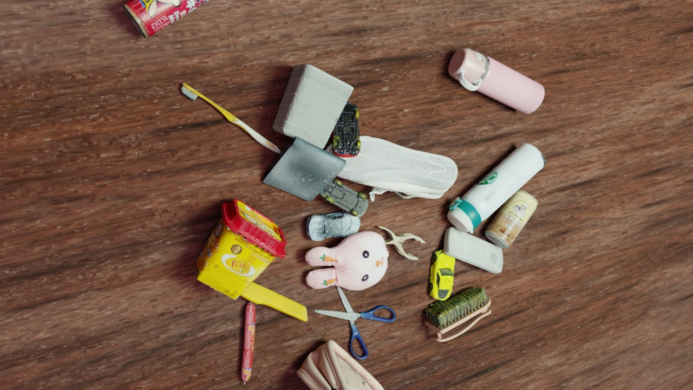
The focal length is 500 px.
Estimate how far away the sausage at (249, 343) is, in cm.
87.4
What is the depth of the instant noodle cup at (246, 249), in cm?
80.1
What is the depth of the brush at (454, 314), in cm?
101.8
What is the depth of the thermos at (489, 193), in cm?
100.1
